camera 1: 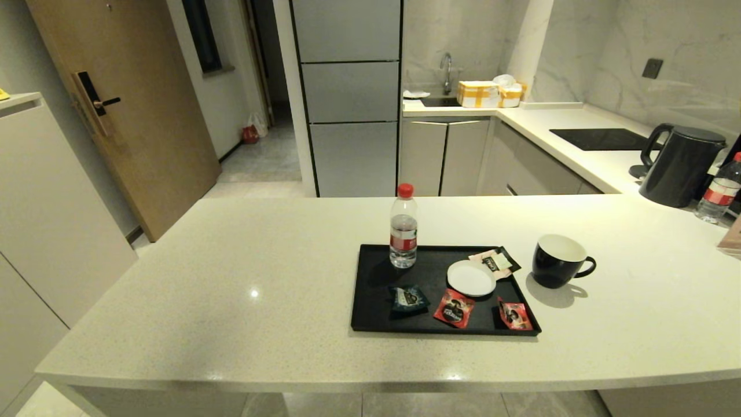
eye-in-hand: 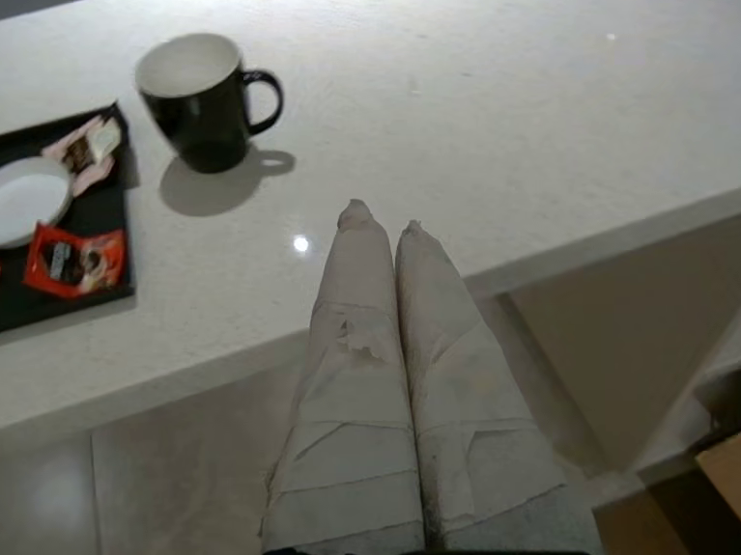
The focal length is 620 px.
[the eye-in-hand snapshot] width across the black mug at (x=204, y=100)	4 inches
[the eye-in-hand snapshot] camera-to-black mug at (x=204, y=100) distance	19 inches
